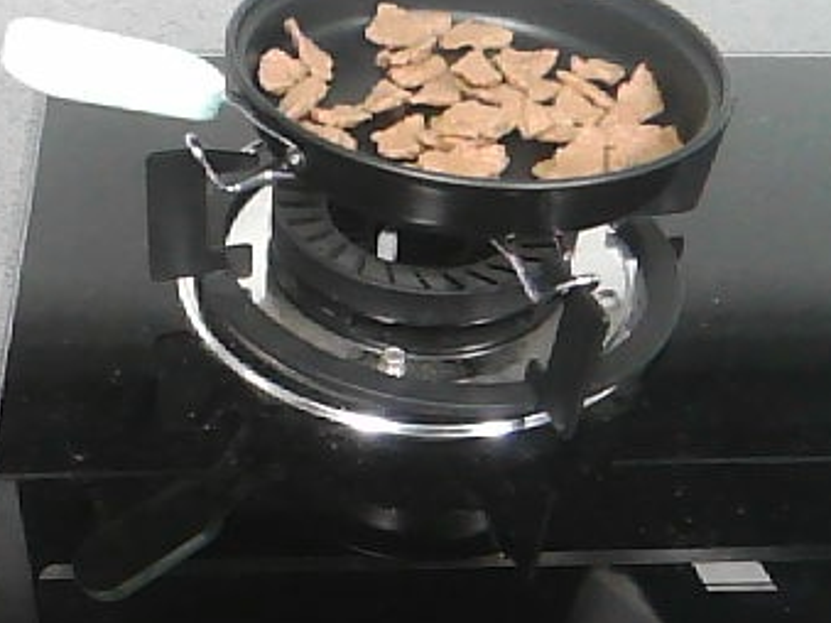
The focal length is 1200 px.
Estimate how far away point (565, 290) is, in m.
0.353
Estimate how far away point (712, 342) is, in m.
0.432
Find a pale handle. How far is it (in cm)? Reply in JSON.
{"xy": [69, 62], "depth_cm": 32.2}
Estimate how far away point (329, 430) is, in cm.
39.1
